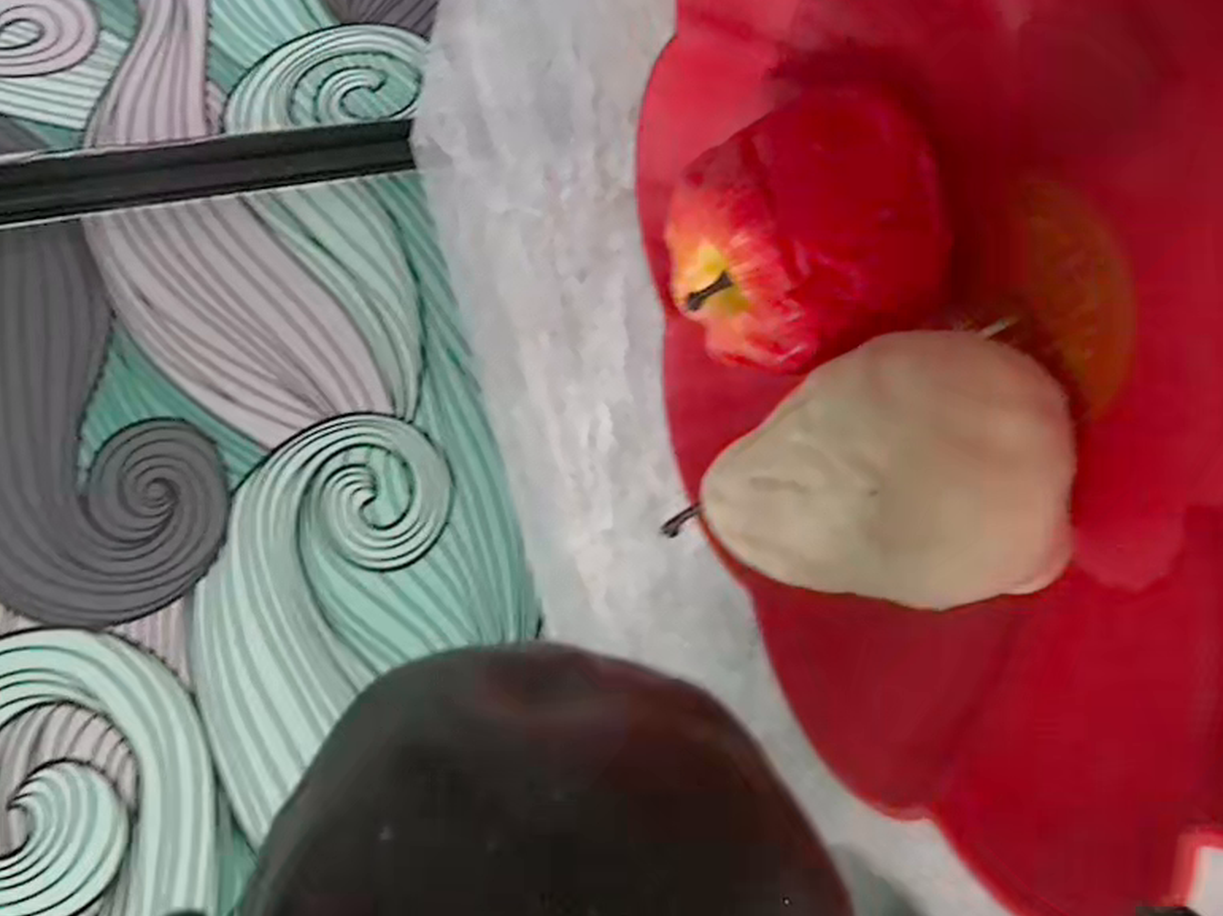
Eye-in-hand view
**Vertically in the frame, which direction is the pear from the apple: down or up?**
Down.

**With the gripper camera fixed, should the pear be shifted right or left to centre it horizontally?**
Left.

